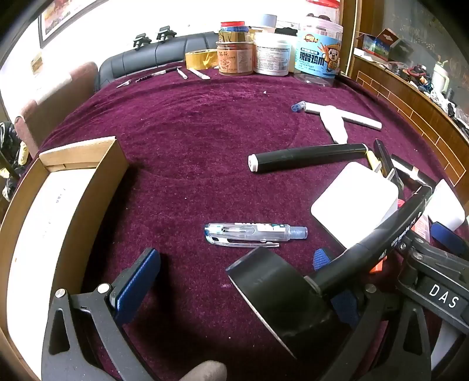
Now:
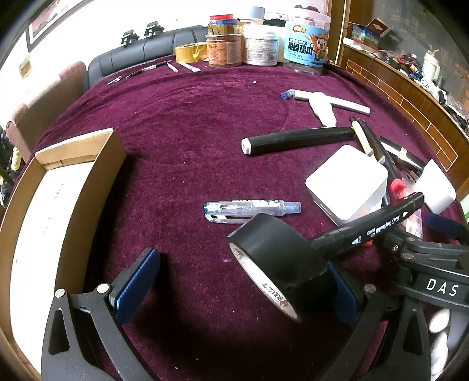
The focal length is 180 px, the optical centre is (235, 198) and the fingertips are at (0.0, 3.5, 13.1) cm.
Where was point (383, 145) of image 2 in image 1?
[394, 163]
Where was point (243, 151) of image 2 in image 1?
[250, 168]
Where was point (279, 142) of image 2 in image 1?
[287, 160]
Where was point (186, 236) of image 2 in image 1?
[185, 257]
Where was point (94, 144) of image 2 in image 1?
[96, 151]
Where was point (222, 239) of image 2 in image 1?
[222, 263]
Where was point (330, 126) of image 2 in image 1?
[341, 143]
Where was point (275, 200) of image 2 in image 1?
[280, 224]
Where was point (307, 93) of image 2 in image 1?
[318, 106]
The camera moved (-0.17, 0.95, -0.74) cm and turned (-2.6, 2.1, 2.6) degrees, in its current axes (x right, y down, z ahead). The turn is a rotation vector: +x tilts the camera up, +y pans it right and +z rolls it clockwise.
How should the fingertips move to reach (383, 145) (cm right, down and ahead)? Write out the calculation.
In image 1: (394, 163)
Lens distortion: too large to triangulate
Depth by eye ≈ 15.7 cm
Right of the camera ≈ 18.0 cm
Down from the camera ≈ -6.4 cm
From the fingertips = (right, down, depth) − fingertips = (18.0, -6.4, 15.7) − (0.0, 3.5, 13.1) = (18.0, -9.9, 2.6) cm
Between the fingers? no
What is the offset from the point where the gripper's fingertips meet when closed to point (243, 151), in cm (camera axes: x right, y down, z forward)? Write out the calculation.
In image 1: (250, 168)
Lens distortion: small
Without the rotation = (250, 168) rotated by (2.6, -2.1, -2.6) degrees = (242, 159)
Parallax in y = 159 − 151 = 8 px, too small to triangulate
Depth by eye ≈ 16.0 cm
Right of the camera ≈ 0.8 cm
Down from the camera ≈ -4.3 cm
From the fingertips = (right, down, depth) − fingertips = (0.8, -4.3, 16.0) − (0.0, 3.5, 13.1) = (0.8, -7.8, 2.9) cm
Between the fingers? no
